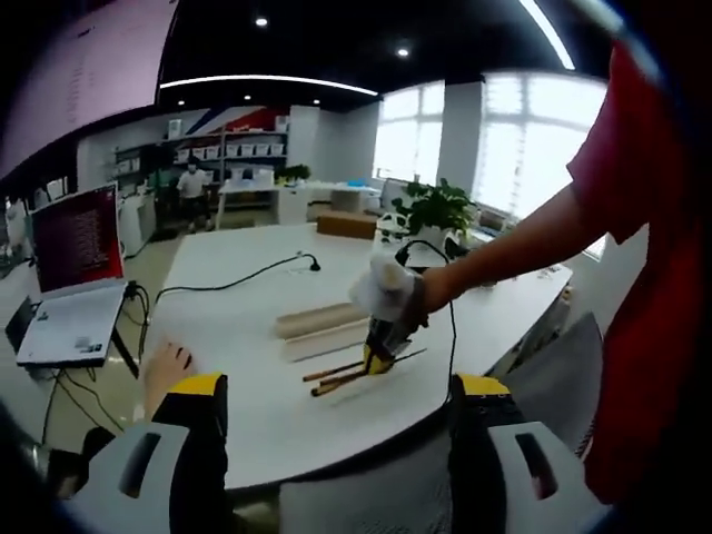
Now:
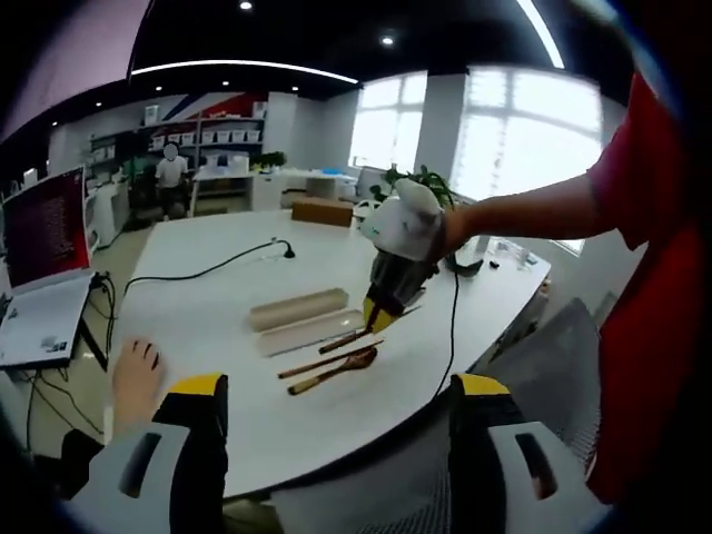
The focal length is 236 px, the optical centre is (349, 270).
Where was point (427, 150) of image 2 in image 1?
[449, 161]
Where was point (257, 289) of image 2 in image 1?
[284, 300]
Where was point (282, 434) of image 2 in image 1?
[301, 431]
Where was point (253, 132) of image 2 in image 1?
[276, 146]
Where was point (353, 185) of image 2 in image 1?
[377, 197]
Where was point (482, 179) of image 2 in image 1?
[503, 188]
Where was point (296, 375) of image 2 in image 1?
[318, 379]
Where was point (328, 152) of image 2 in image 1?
[352, 165]
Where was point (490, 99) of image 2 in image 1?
[507, 106]
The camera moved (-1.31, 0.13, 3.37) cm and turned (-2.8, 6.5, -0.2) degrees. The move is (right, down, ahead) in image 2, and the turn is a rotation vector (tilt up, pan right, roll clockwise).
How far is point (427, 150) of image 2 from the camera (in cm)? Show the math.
Same point in image 1: (449, 161)
Lens distortion: too large to triangulate
Depth: about 288.3 cm
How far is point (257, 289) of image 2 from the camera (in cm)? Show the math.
Same point in image 1: (284, 300)
Lens distortion: small
With the camera's turn undone = (284, 300) rotated by (2.8, -6.5, 0.2) degrees = (254, 289)
Disparity in x = 254 - 257 = -3 px, too small to triangulate
Depth: about 56.7 cm
